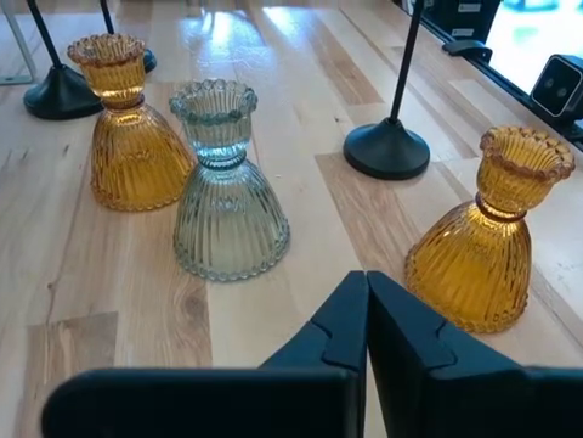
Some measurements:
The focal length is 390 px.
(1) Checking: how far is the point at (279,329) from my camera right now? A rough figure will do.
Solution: Roughly 21 cm
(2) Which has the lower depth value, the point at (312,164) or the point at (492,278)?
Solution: The point at (492,278)
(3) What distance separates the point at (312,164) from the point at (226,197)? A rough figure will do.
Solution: Roughly 12 cm
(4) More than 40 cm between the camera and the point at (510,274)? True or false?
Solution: False
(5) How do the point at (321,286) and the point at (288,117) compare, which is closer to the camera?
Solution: The point at (321,286)
